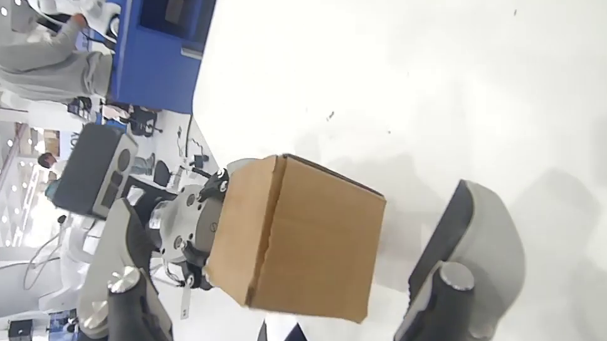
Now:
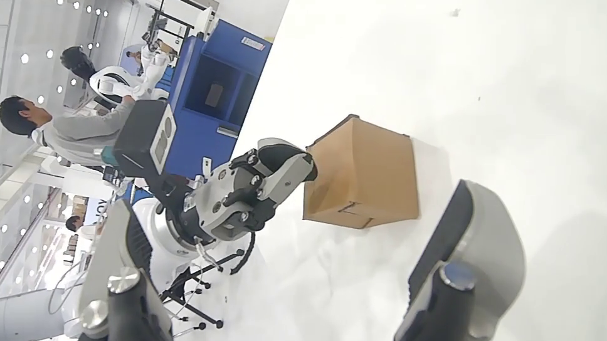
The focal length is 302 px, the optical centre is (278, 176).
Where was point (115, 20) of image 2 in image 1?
out of view
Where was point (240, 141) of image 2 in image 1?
[201, 67]
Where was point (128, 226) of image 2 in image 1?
on the gripper
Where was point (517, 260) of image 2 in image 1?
on the gripper
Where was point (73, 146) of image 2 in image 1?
[21, 79]
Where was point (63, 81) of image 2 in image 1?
[6, 1]
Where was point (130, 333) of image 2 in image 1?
on the gripper
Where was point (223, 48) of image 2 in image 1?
out of view
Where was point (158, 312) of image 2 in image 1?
on the gripper
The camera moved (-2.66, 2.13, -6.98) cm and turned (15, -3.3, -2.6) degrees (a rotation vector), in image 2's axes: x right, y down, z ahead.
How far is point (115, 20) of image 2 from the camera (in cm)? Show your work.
Match in image 1: out of view, so can't triangulate
Depth by eye ≈ 545.2 cm
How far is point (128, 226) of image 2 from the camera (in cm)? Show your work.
Match in image 1: it moves with the camera, so can't triangulate
Depth by eye ≈ 9.7 cm
